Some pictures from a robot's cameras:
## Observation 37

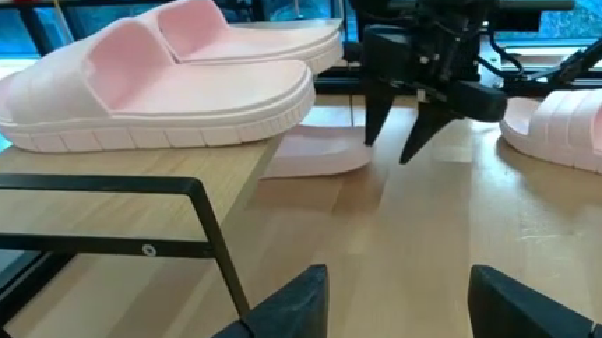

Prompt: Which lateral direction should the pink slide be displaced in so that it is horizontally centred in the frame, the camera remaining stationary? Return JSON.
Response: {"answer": "right"}

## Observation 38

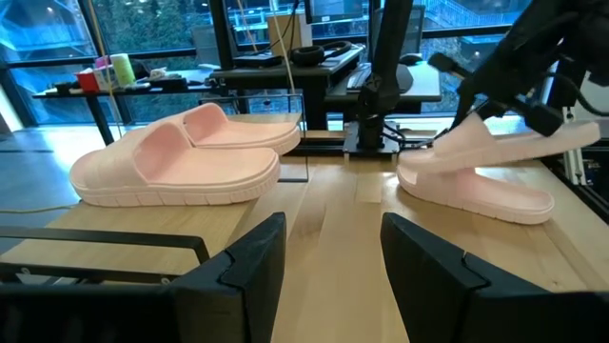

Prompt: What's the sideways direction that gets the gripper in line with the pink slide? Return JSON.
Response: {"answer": "left"}

